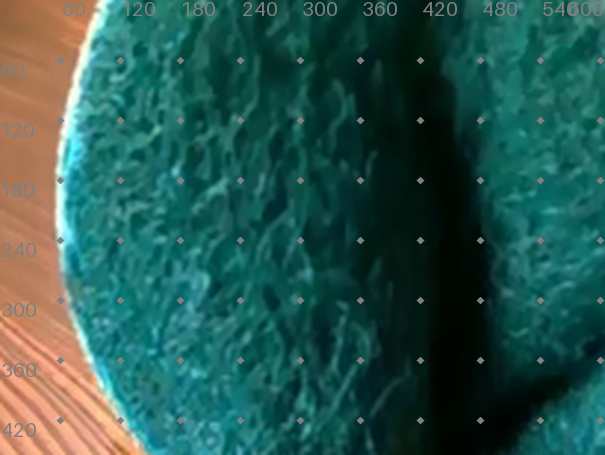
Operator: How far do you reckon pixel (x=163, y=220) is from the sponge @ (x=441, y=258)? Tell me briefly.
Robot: The distance is about 2.0 centimetres.
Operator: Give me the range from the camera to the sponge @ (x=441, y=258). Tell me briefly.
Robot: 6.8 centimetres.
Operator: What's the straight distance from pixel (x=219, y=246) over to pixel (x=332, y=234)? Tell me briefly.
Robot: 0.8 centimetres
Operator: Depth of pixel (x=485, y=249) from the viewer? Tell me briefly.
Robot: Depth: 6.6 centimetres.
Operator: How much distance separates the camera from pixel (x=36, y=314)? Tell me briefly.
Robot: About 41.7 centimetres.
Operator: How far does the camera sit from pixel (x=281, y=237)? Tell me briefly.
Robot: Roughly 6.7 centimetres from the viewpoint.
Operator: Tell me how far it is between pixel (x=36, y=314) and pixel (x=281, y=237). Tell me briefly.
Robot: About 36.9 centimetres, straight-line.
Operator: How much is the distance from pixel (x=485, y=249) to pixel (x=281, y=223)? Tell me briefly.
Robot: Approximately 1.4 centimetres.
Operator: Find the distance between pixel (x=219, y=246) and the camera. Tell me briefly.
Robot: Close to 6.9 centimetres.
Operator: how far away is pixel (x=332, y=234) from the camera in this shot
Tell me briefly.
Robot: Around 6.7 centimetres.
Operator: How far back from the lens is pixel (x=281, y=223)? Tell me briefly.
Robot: 6.7 centimetres, roughly.
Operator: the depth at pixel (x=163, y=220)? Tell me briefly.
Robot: I'd estimate 7.0 centimetres.
